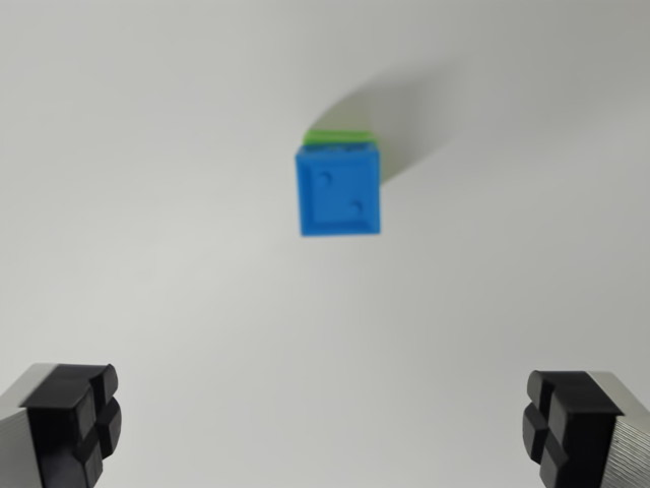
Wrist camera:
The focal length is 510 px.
distance from camera to the spot at pixel (x=517, y=16) (cm)? 39.6 cm or so.
What's the depth of the spot at pixel (x=254, y=153) in this frame (cm)? Maybe 42.9 cm.
Please tell me the depth of the spot at pixel (x=83, y=125) as seen from the camera. (in cm) It's about 42.5 cm away.
depth of the spot at pixel (x=470, y=462)
(in cm) About 51.4 cm.
how far away is the spot at pixel (x=428, y=440) from the camera in this shot
(in cm) Looks like 50.8 cm.
Tell me the distance between the camera and the spot at pixel (x=429, y=55). (in cm) The depth is 40.5 cm.
For this image, determine the depth of the spot at pixel (x=171, y=162). (in cm) Around 43.2 cm.
